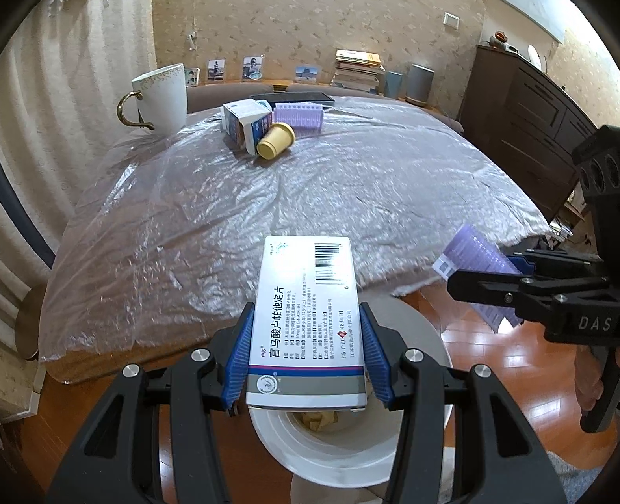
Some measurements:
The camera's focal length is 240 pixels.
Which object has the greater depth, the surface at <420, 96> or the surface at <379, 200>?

The surface at <420, 96>.

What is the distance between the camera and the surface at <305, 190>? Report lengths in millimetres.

228 mm.

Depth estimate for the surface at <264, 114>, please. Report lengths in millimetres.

251 mm.

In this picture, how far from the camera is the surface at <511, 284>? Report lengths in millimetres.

94 mm.

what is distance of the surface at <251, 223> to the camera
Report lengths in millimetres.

196 mm.

